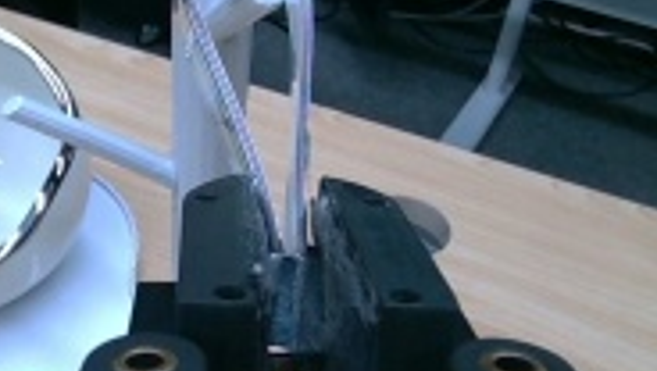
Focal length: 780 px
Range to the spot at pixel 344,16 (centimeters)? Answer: 204.1
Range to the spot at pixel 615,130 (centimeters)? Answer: 177.5
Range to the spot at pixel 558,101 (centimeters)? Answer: 183.9
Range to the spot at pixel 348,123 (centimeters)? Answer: 49.9
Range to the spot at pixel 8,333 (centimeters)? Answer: 31.9
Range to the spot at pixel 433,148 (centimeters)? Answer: 48.8
